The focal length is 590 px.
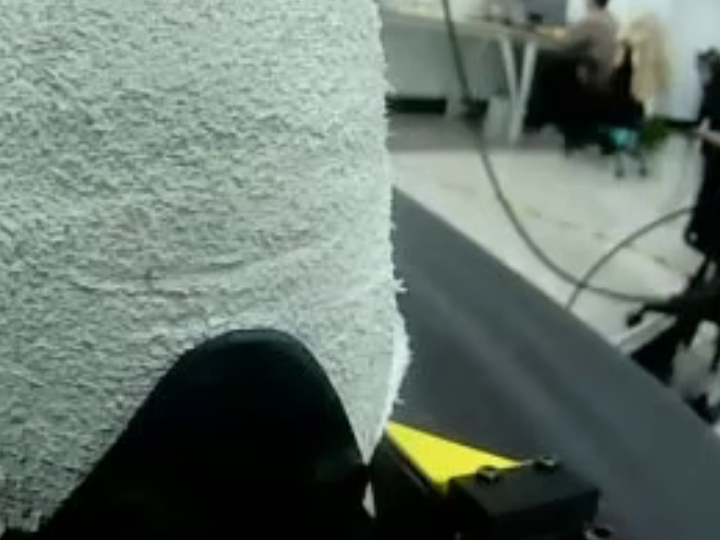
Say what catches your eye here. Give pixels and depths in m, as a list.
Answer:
- shoe (153, 145): 0.058 m

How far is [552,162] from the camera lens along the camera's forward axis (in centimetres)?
359.4

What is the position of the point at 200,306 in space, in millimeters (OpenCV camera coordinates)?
(-18, 4, 64)

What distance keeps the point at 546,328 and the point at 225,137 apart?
0.195 meters

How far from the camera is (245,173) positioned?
0.062 m

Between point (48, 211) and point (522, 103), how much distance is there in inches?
159.73

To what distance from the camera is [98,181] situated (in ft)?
0.187

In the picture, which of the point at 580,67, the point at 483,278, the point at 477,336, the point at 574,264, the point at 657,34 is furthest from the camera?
the point at 580,67

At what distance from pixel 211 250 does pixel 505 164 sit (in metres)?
3.424

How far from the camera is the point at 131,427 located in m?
0.066

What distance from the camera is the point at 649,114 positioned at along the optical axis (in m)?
3.997

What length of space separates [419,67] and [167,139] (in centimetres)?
400.1

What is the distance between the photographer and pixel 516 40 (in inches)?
143.98

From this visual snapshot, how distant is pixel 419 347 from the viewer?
0.655 feet

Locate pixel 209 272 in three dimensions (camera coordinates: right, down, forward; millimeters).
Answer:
(-17, 0, 64)

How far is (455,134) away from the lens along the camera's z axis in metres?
3.762

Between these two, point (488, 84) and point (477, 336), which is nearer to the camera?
point (477, 336)

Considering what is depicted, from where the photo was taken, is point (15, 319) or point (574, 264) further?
point (574, 264)
